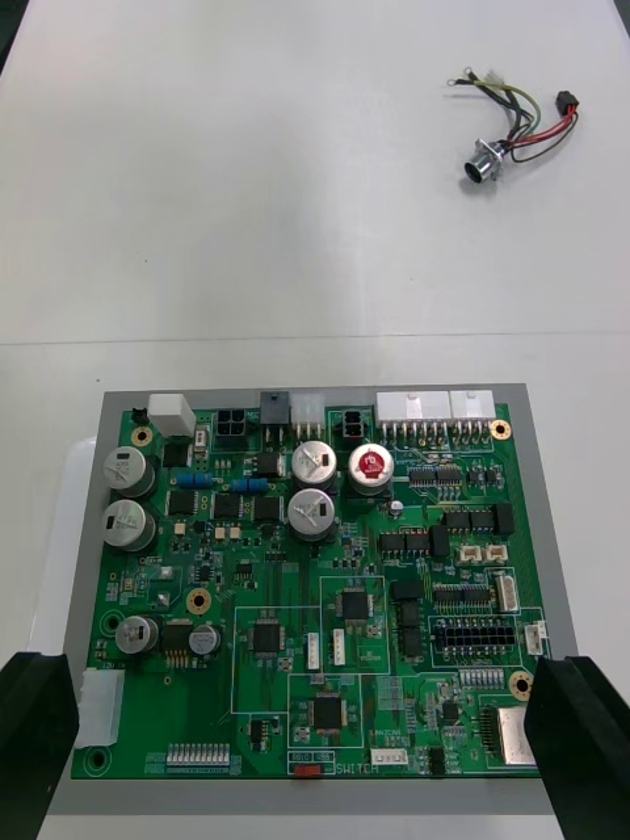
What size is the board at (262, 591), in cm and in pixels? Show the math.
Actual size ≈ 17.3 cm
Edge pixels: (97, 591), (540, 591)
Size in the image = 540 - 97 = 443 px
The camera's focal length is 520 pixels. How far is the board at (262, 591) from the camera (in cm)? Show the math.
Depth = focal length * actual size / size in the image = 520 * 17.3 / 443 = 20.3 cm
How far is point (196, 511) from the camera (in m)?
0.215
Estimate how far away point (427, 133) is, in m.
0.522
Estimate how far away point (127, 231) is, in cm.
47.3
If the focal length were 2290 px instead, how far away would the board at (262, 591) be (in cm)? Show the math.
Depth = focal length * actual size / size in the image = 2290 * 17.3 / 443 = 89.4 cm
